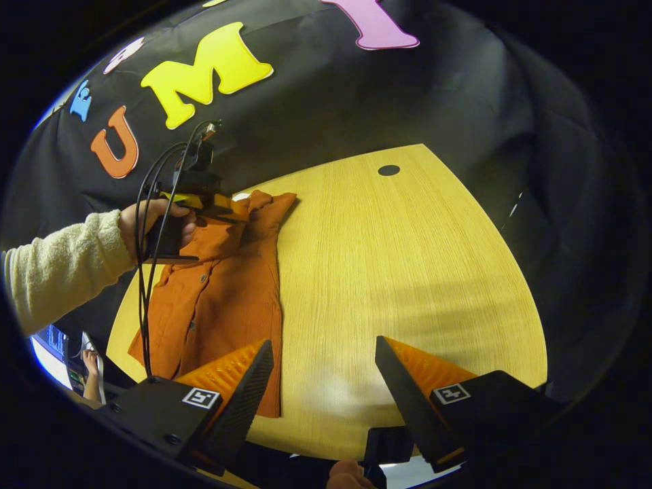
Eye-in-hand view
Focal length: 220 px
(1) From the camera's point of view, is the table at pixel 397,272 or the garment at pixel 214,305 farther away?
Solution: Looks like the garment.
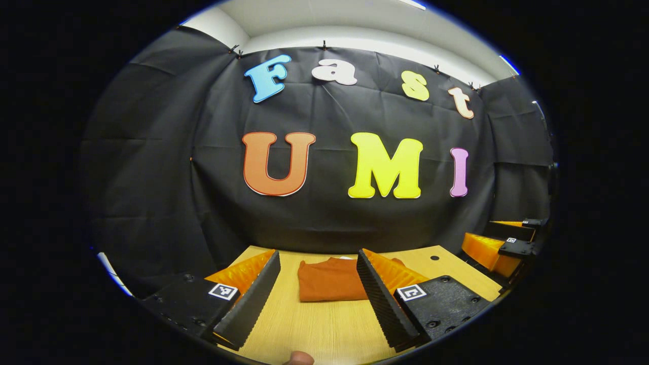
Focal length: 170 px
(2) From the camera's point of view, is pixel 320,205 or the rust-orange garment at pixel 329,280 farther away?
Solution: Looks like pixel 320,205.
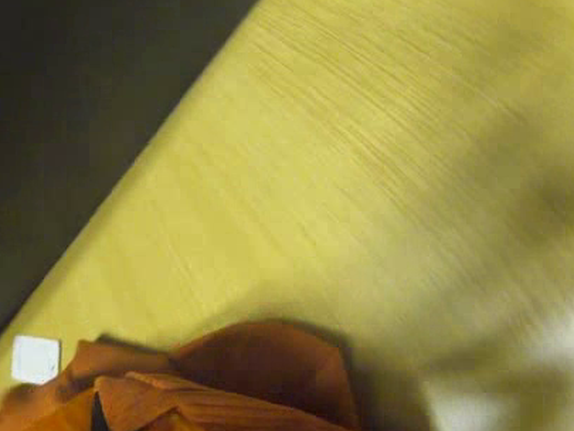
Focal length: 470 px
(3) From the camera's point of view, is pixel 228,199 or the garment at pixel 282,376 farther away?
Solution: Looks like pixel 228,199.
